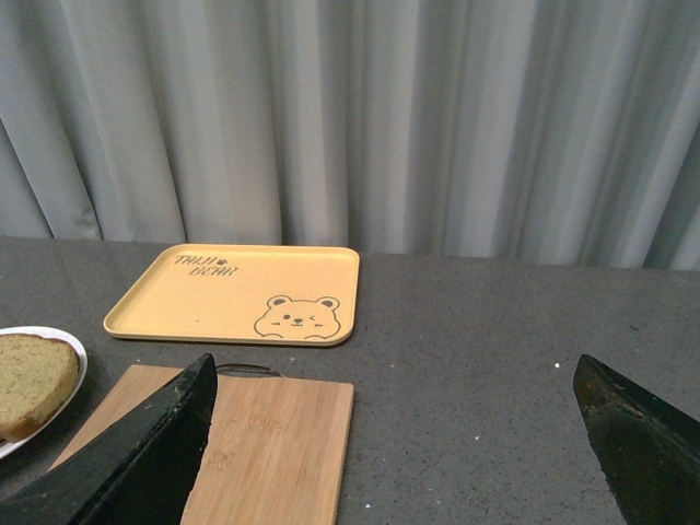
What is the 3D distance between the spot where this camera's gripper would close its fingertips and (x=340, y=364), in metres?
0.398

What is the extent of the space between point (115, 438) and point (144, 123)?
25.98 inches

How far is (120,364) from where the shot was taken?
493 millimetres

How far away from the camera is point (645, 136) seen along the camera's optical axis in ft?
1.989

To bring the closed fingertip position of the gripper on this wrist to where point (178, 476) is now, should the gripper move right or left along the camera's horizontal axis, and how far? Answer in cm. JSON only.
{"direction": "left", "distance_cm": 4.0}

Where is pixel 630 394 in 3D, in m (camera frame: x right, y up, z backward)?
(0.054, -0.024, -0.083)

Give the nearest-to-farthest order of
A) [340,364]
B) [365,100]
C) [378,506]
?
[378,506], [340,364], [365,100]

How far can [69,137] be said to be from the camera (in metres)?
0.681

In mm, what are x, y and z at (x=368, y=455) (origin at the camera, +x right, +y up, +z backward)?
(16, -167, -386)

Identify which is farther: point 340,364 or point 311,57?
point 311,57

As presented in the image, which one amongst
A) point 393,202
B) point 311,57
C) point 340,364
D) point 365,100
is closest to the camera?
point 340,364

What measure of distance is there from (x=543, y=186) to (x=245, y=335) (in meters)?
0.495

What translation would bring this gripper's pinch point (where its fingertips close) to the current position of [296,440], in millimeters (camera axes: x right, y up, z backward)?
(-54, -126, -274)

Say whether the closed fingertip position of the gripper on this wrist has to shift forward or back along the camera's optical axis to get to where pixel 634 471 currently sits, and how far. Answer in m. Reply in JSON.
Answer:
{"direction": "back", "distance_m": 0.020}

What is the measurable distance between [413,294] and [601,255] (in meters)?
0.336

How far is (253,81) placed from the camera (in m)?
0.599

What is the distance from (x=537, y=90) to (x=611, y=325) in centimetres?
33.1

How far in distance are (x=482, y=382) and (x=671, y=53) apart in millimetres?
487

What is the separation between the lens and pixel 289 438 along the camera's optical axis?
0.376m

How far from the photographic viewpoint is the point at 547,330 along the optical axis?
53.9cm

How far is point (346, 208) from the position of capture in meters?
0.709

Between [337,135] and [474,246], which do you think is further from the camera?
[474,246]

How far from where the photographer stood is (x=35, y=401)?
0.381 meters

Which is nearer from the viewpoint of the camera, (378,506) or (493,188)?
(378,506)

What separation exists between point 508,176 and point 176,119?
0.498 metres

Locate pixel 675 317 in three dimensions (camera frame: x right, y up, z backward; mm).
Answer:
(426, -65, -566)

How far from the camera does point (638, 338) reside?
20.76 inches
